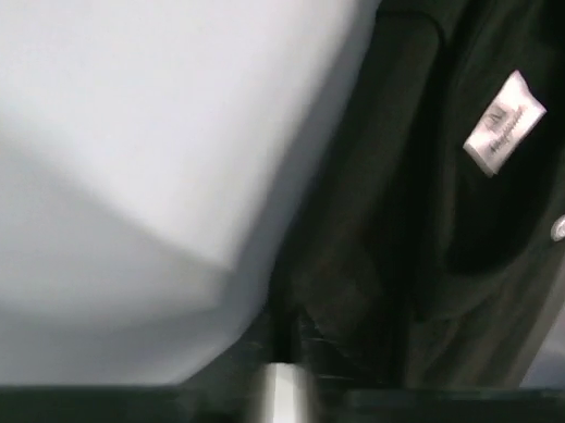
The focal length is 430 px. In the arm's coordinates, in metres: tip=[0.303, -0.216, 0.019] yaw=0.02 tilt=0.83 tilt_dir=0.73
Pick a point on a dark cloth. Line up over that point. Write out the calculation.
Dark cloth: at (371, 272)
Spot straight below the gripper: (272, 305)
Gap right in the picture ≈ 0.038 m
Gap up in the picture ≈ 0.007 m
Picture right, in the arm's axes = (cos(yaw), sin(yaw)) = (cos(0.02), sin(0.02)) = (1.000, 0.020)
Picture up, in the arm's axes = (-sin(yaw), cos(yaw)) = (-0.020, 1.000)
Move = gap right × picture right + gap up × picture up = 0.038 × (1.000, 0.020) + 0.007 × (-0.020, 1.000) = (0.038, 0.008) m
Goal = tip + move = (0.303, -0.216) + (0.038, 0.008) = (0.341, -0.208) m
Length of the move = √(0.038² + 0.008²) = 0.039 m
Lined up to begin with (within 0.02 m)? 0.039 ≥ 0.02, so no
